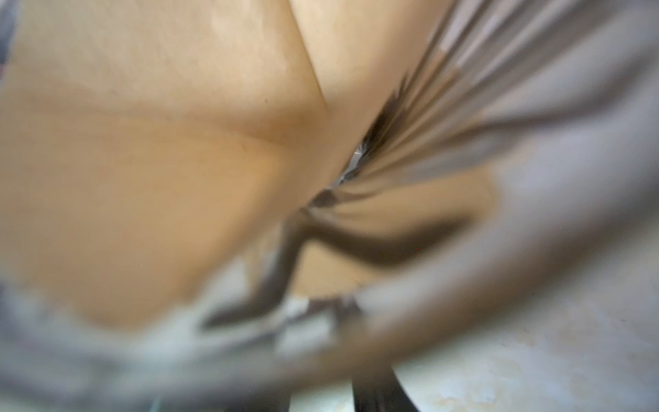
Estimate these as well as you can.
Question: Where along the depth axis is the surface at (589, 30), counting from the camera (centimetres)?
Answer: 16.1

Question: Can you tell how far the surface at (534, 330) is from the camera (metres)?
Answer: 0.126

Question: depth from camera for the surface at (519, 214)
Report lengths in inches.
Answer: 5.7

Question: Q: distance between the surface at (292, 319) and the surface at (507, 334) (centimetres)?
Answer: 17.3

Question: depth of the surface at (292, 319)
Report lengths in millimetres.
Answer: 231

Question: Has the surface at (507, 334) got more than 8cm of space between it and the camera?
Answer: Yes

